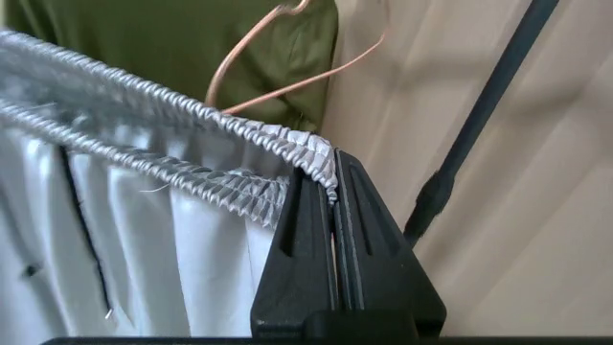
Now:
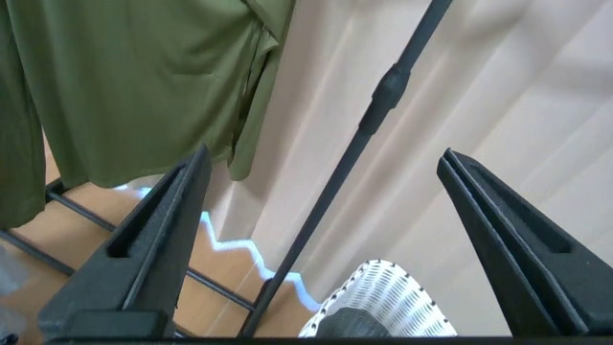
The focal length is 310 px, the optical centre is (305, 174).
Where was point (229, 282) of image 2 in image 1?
out of view
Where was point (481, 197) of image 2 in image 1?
on the gripper
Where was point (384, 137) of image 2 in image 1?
hidden
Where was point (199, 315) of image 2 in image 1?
out of view
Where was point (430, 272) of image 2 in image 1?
out of view
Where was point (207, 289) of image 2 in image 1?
out of view
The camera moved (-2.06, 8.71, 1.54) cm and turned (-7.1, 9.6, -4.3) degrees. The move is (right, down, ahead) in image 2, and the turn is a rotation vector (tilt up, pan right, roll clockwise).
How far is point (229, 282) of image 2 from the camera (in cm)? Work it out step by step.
Same point in image 1: out of view, so can't triangulate
Depth ≈ 89.3 cm
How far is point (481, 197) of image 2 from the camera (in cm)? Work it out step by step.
Same point in image 1: it moves with the camera, so can't triangulate
Depth ≈ 14.7 cm
